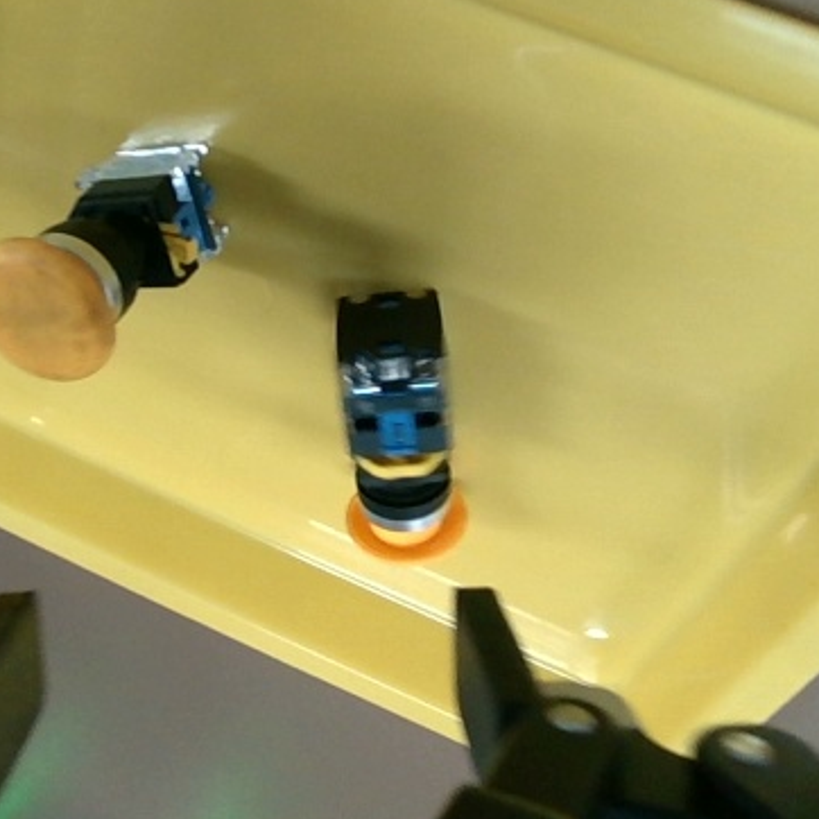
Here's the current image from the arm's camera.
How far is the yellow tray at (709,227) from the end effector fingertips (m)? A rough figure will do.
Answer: 0.15 m
